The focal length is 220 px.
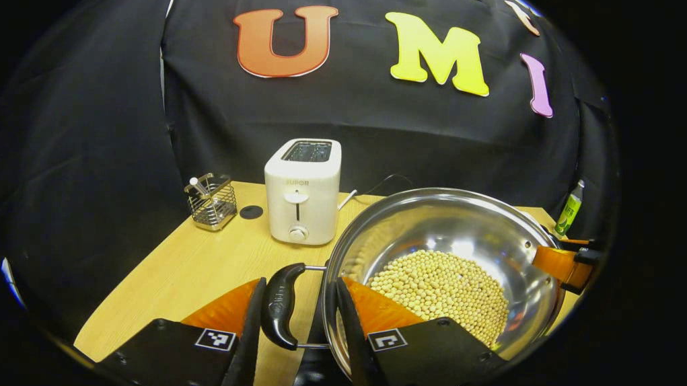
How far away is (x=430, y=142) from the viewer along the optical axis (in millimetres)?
607

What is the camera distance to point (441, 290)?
0.624 feet

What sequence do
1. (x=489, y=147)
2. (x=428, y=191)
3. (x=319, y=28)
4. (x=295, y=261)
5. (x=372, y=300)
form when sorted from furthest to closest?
(x=489, y=147) > (x=319, y=28) > (x=295, y=261) > (x=428, y=191) > (x=372, y=300)

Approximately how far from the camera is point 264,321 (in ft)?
0.312

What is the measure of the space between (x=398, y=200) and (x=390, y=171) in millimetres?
446

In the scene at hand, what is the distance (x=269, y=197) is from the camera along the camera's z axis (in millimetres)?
337

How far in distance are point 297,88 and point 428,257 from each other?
1.835 ft

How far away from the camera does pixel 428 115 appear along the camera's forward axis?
57.4 cm

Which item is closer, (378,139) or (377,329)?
(377,329)

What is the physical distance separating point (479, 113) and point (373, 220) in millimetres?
618

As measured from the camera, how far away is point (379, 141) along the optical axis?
61.0cm

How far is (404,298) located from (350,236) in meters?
0.095

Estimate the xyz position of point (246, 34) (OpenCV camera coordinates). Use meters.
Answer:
(-0.255, -0.532, 0.416)

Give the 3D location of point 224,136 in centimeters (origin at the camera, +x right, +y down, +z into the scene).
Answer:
(-36.3, -20.0, 57.1)

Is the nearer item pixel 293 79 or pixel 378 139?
pixel 293 79

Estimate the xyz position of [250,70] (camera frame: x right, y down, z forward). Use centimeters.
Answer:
(-25.0, -40.2, 48.2)

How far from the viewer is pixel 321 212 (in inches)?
13.97

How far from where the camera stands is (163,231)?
0.524 m

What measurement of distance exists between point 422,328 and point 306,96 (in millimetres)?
615

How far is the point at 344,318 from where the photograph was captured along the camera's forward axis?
0.096 metres

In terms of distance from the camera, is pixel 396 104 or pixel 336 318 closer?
pixel 336 318

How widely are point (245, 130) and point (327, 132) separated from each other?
0.247 meters

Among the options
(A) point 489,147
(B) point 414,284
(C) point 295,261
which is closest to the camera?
(B) point 414,284
